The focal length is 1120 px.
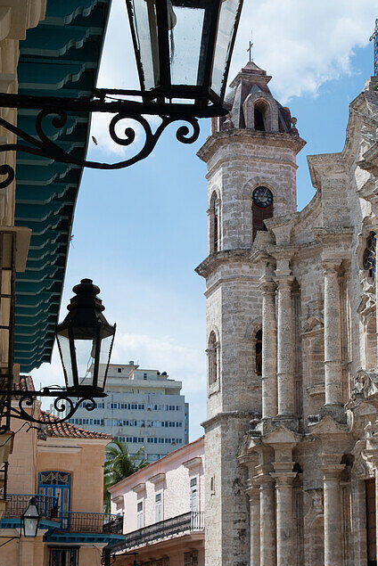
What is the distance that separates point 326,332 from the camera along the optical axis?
107 feet

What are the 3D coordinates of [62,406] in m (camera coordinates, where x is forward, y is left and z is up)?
(9.78, 1.10, -1.07)

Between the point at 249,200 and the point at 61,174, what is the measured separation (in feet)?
98.1

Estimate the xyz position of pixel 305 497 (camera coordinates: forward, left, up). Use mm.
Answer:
(33779, -3533, -6527)

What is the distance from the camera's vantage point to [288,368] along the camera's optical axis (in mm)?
34766

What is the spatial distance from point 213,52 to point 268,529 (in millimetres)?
31326

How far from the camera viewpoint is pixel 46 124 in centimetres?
971

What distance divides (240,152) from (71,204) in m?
29.0

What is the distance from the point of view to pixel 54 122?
3.92 m

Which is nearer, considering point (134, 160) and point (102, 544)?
point (134, 160)

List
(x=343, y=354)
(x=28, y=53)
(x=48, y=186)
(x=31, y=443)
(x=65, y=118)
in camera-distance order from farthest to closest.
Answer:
(x=31, y=443)
(x=343, y=354)
(x=48, y=186)
(x=28, y=53)
(x=65, y=118)

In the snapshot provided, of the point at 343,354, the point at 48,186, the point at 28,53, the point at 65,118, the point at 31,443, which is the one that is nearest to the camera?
the point at 65,118

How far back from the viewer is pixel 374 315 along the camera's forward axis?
30304 millimetres

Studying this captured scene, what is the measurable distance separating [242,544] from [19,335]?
2134 cm

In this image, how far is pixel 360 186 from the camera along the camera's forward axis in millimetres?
31808

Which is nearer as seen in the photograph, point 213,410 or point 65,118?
point 65,118

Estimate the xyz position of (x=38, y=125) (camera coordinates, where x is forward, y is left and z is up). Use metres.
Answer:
(3.69, 0.49, 0.52)

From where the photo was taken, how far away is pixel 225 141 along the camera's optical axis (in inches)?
1624

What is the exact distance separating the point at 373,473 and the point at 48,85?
21.9m

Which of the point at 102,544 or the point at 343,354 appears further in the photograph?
the point at 102,544

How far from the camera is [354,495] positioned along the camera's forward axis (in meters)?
30.8

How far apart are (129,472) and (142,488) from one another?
11.6m

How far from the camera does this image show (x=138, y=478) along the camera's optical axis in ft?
190
